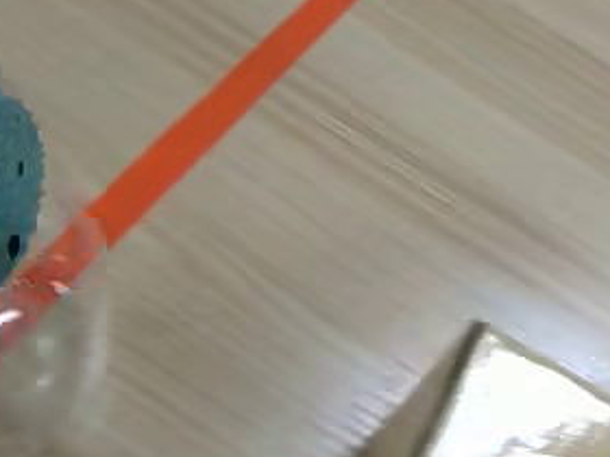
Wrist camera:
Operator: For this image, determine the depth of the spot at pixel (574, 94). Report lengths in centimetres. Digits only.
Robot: 45.0
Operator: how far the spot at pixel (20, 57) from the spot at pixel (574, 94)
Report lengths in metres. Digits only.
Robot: 0.276
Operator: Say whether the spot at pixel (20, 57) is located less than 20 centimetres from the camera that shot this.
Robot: No
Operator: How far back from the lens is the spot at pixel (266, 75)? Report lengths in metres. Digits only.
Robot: 0.419
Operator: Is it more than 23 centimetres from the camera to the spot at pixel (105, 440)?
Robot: Yes
